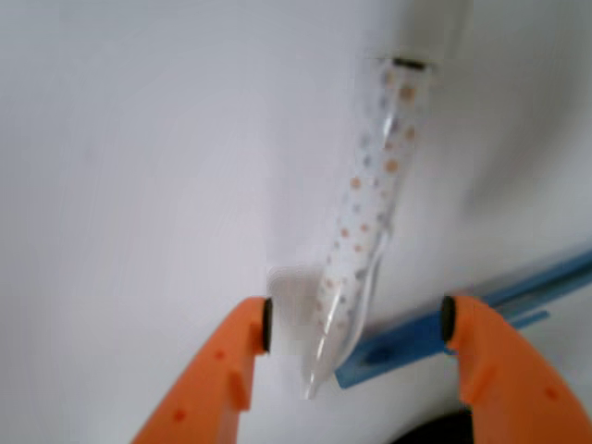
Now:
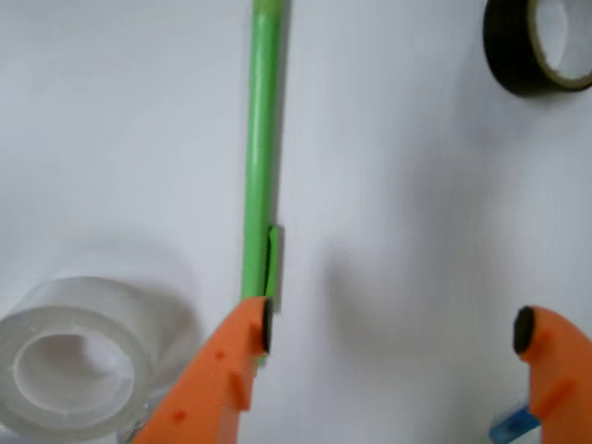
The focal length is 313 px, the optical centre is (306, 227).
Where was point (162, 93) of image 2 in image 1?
out of view
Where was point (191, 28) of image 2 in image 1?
out of view
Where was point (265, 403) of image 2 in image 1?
out of view
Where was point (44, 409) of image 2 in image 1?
out of view
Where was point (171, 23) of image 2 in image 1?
out of view
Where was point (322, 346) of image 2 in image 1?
out of view
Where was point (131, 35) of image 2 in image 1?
out of view
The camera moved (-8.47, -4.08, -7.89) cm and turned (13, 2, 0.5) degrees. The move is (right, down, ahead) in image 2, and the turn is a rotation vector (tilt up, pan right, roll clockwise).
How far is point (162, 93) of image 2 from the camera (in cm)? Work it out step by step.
Same point in image 1: out of view, so can't triangulate
Depth ≈ 9.6 cm
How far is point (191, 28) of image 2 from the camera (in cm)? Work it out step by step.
Same point in image 1: out of view, so can't triangulate
Depth ≈ 9.5 cm
